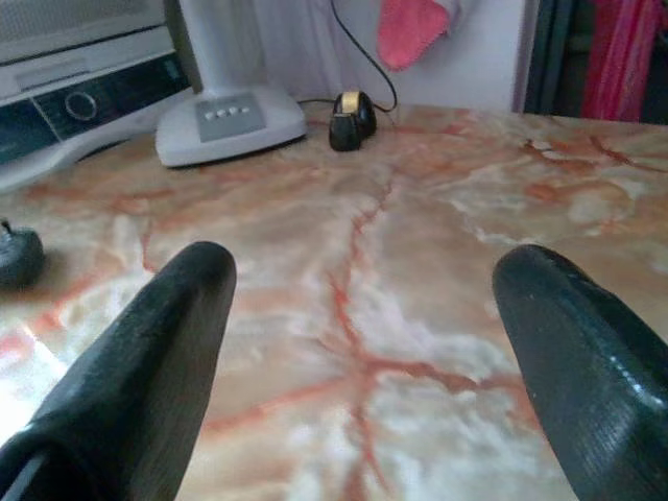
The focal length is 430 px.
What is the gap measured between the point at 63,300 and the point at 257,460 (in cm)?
23.6

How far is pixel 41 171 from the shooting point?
0.57 metres

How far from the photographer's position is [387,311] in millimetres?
283

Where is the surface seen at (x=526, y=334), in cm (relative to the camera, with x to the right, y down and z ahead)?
(3.9, 1.7, 8.5)

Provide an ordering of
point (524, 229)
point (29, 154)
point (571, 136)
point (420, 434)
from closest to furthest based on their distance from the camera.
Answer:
1. point (420, 434)
2. point (524, 229)
3. point (571, 136)
4. point (29, 154)

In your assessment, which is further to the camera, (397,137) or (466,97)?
(466,97)

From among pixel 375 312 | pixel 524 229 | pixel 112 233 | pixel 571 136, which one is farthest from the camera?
pixel 571 136

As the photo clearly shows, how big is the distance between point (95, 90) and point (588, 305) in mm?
750

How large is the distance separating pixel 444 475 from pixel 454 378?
2.18 inches

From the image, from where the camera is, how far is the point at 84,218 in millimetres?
449

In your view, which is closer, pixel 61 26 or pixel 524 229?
pixel 524 229

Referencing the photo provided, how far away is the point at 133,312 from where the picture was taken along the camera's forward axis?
68 mm

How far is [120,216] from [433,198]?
327 mm

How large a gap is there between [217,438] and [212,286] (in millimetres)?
171

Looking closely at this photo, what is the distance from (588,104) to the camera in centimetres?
55.6

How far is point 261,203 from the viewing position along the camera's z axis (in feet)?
1.40

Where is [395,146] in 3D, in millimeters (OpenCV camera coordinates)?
(70, -126, 504)

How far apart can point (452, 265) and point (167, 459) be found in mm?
274

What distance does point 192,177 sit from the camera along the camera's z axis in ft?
1.64

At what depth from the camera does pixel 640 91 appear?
0.52m

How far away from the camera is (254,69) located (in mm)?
745

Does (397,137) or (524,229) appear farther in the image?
(397,137)

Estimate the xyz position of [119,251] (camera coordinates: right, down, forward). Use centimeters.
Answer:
(-20.4, 0.1, 38.7)
